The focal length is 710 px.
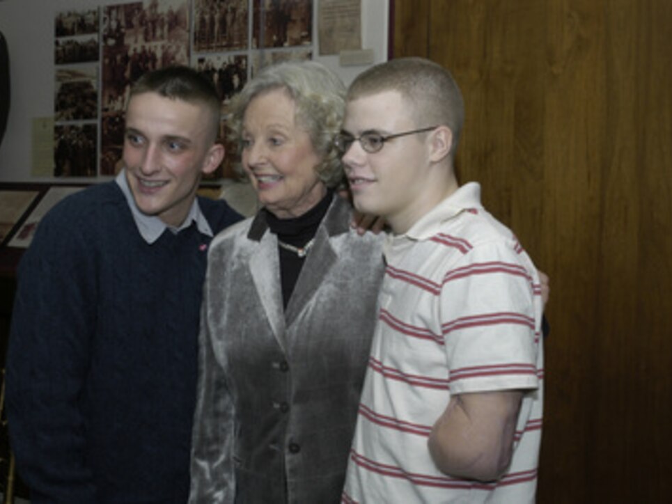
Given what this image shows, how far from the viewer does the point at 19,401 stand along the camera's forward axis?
1.48 meters

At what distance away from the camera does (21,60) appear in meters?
4.17

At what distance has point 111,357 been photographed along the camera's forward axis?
159 centimetres

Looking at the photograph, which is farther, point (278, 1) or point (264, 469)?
point (278, 1)

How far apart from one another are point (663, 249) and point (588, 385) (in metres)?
0.55

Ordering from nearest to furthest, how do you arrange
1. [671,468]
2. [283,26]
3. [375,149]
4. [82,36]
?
[375,149], [671,468], [283,26], [82,36]

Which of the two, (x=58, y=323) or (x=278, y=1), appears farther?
(x=278, y=1)

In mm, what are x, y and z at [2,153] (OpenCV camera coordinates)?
(-2010, -594, 4249)

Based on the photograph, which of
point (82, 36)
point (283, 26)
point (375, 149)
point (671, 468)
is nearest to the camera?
point (375, 149)

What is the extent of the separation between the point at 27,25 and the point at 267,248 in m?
3.22

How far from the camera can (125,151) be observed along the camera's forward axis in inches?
68.3

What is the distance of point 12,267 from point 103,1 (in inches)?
60.9

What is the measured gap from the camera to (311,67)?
1.71m

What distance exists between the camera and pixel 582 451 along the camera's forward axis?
2.59 m

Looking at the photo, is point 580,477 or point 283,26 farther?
point 283,26

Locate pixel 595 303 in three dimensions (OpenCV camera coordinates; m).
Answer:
(0.94, 0.18, 2.57)

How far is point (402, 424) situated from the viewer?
1.23 m

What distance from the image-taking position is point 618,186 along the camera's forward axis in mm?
2532

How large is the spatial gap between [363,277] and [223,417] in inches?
18.9

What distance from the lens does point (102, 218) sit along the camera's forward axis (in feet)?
5.25

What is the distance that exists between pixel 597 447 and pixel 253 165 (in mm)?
1730

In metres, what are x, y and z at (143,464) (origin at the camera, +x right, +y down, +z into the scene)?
(-0.44, 0.49, 1.63)

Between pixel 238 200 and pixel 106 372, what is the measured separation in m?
1.83
